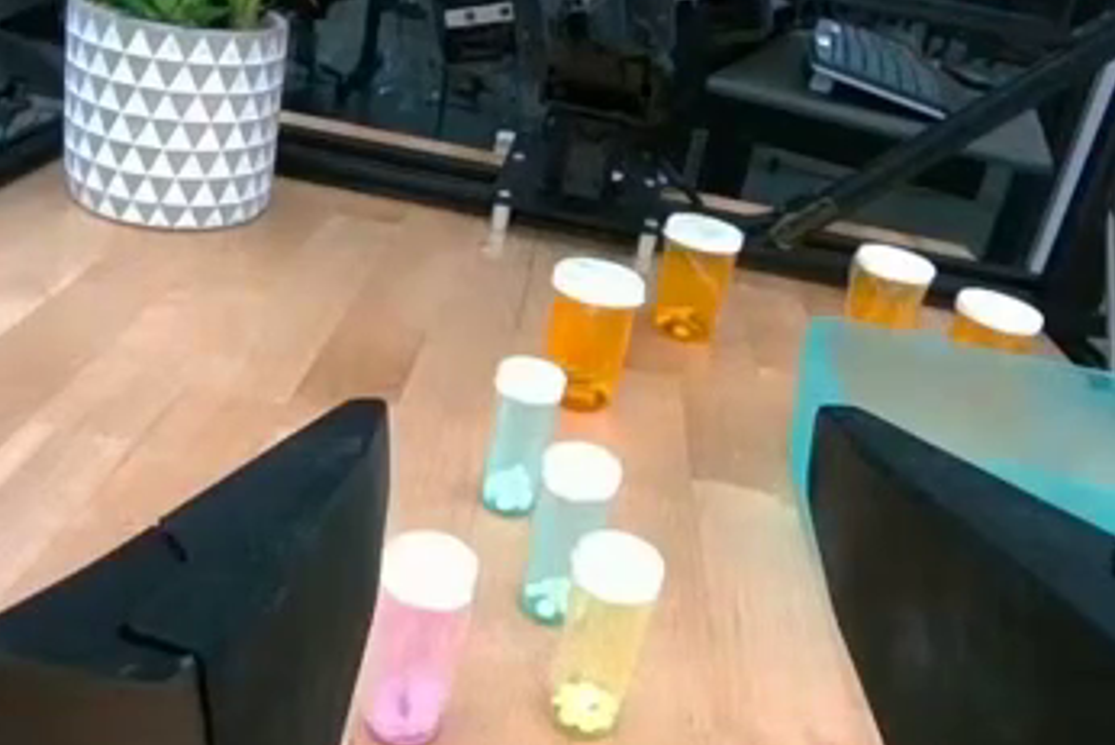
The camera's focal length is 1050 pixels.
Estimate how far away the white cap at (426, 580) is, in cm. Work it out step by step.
Physical size ≈ 2.3 cm
Endpoints: (421, 609), (436, 533)
Size in pixels = √((436 − 421)² + (609 − 533)²) = 77 px
Distance = focal length × physical size / size in pixels = 1050 × 2.3 / 77 = 31.4 cm
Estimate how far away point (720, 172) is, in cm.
117.5
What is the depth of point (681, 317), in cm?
63.8
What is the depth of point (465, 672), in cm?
34.5
